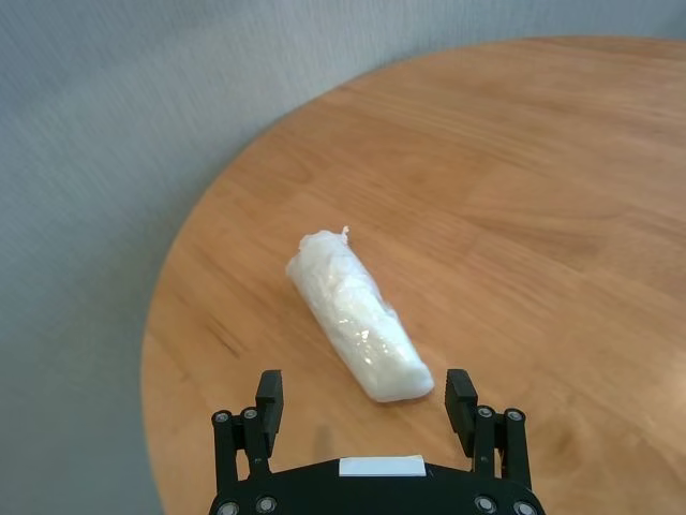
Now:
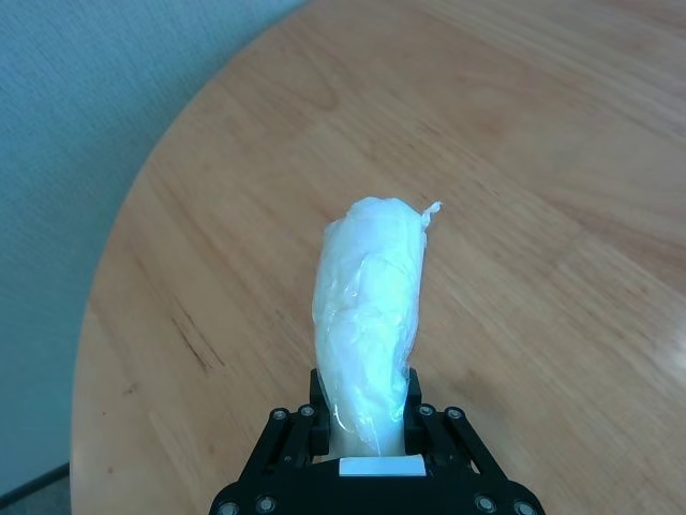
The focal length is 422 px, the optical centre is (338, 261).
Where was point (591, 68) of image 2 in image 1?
[478, 134]
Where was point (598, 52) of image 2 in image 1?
[482, 124]
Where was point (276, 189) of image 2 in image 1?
[274, 237]
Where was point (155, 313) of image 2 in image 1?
[197, 328]
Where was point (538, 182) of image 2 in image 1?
[451, 207]
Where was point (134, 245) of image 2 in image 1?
[176, 287]
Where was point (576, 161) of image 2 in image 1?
[474, 190]
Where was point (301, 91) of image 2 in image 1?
[286, 174]
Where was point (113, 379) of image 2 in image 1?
[170, 374]
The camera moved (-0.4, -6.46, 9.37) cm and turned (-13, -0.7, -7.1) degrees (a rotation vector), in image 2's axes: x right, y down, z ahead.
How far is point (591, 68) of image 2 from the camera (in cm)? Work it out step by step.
In image 1: (478, 134)
Lens distortion: small
With the camera's turn undone = (478, 134) rotated by (13, 0.7, 7.1) degrees = (520, 41)
Parallax in x = 520 − 591 = -71 px
Pixels from centre = 520 − 338 = 182 px
Depth = (focal length × move right − pixels from centre × move ahead) ÷ parallax = (422 × (-0.4) − 182 × 9.37) ÷ (-71) = (-168.8 − 1705.34) ÷ (-71) = -1874.14 ÷ (-71) = 26.4 cm
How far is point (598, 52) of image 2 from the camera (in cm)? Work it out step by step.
In image 1: (482, 124)
Lens distortion: small
With the camera's turn undone = (482, 124) rotated by (13, 0.7, 7.1) degrees = (527, 29)
Parallax in x = 527 − 598 = -71 px
Pixels from centre = 527 − 338 = 189 px
Depth = (focal length × move right − pixels from centre × move ahead) ÷ parallax = (422 × (-0.4) − 189 × 9.37) ÷ (-71) = (-168.8 − 1770.93) ÷ (-71) = -1939.73 ÷ (-71) = 27.3 cm
